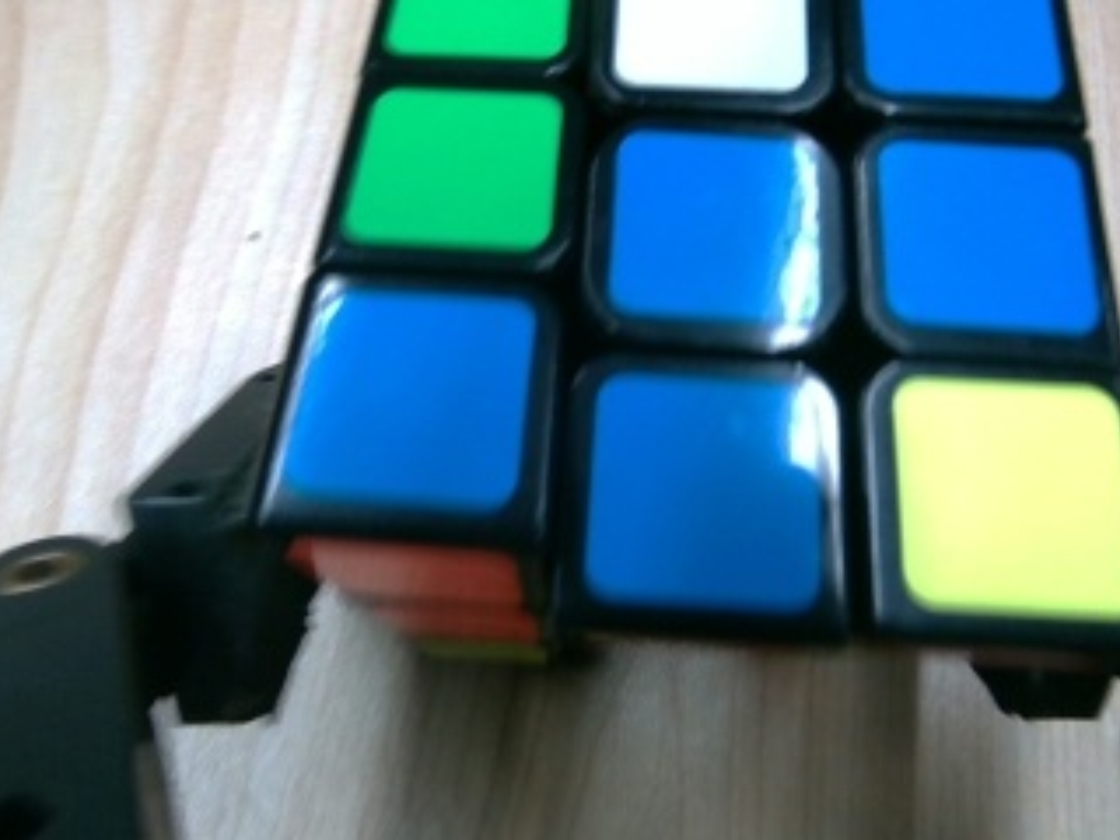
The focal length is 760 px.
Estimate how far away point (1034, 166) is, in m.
0.064
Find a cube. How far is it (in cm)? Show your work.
Location: (712, 274)
Edges: (588, 228), (840, 245)
Apparent span = sqrt((840 - 588)**2 + (245 - 228)**2) = 253 px
True span ~ 2.0 cm
Distance = focal length * true span / apparent span = 760 * 2.0 / 253 = 6.0 cm
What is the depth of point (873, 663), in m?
0.097
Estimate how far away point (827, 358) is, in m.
0.061
